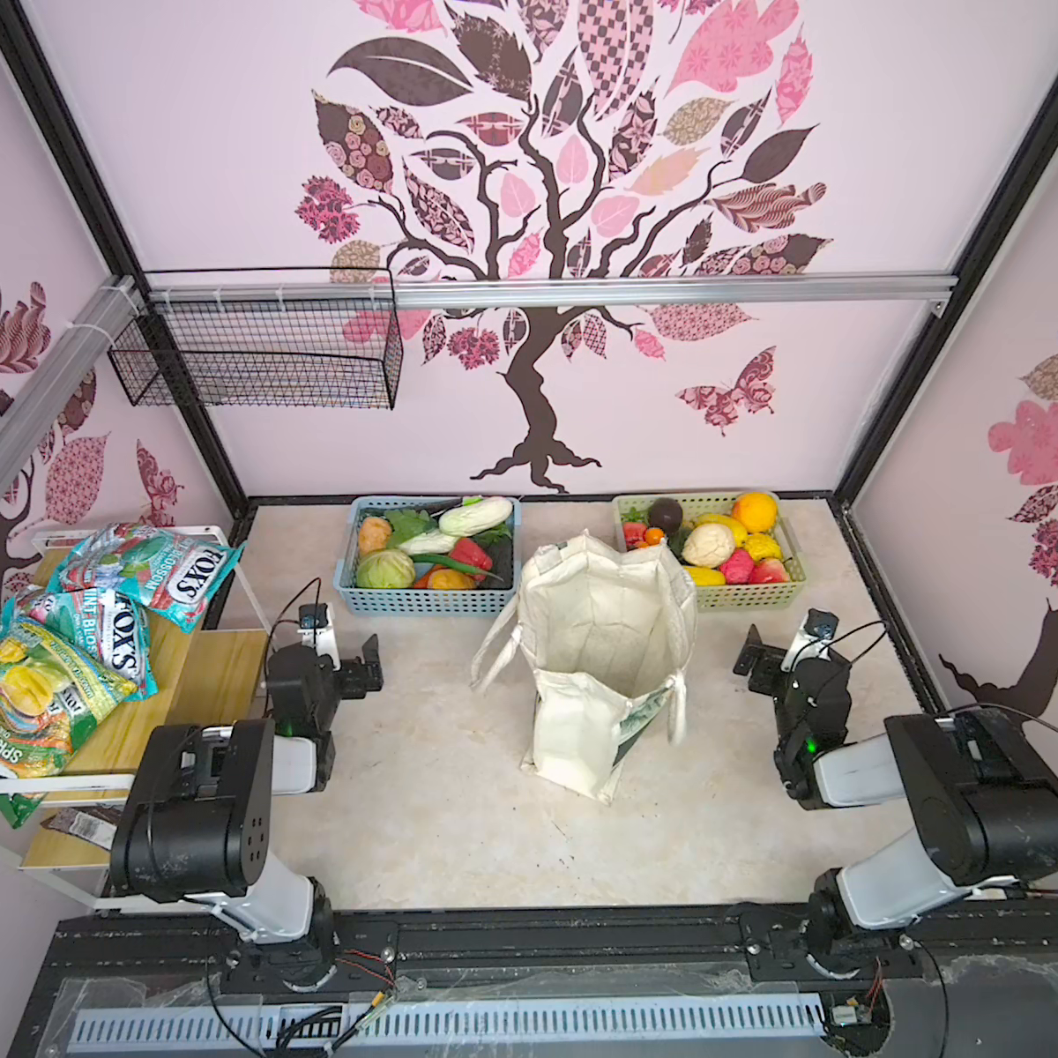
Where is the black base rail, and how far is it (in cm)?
(938, 981), 71.1 cm
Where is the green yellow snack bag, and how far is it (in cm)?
(37, 689), 55.0 cm
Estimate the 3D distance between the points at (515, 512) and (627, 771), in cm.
45.5
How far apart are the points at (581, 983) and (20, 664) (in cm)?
67.4
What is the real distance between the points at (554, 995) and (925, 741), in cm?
50.5
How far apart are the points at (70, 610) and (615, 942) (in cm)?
70.2
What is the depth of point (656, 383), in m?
1.093
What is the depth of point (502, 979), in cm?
74.5
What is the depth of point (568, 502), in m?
1.235
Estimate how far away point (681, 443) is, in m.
1.190
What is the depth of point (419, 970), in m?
0.748
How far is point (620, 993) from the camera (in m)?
0.732
